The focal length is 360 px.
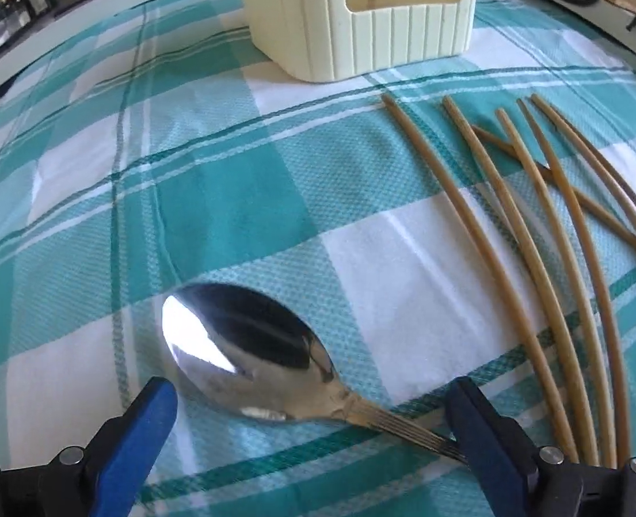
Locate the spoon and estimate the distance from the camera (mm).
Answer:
[253,357], 115 mm

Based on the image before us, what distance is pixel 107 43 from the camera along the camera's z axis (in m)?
0.354

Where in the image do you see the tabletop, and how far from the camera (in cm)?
(80, 190), 18.5 cm

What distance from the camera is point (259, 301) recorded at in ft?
0.411

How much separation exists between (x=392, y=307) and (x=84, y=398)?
0.131m

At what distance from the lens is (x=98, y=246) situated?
0.158m

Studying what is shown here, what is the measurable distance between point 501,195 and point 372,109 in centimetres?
8.9

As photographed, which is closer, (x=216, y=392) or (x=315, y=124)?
(x=216, y=392)

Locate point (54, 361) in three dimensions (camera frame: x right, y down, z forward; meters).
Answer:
(-0.121, 0.045, 0.125)

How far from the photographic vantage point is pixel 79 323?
135 millimetres

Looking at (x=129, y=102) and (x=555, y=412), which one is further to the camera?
(x=129, y=102)

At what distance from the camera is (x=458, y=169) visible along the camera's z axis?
0.164m

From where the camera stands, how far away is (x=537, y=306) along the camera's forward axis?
0.399 feet

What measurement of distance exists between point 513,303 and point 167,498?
0.146m

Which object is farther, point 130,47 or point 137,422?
point 130,47

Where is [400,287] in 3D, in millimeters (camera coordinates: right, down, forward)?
(31, 11, 132)

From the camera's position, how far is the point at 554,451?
63 mm

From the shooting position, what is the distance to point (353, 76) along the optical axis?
0.219 metres
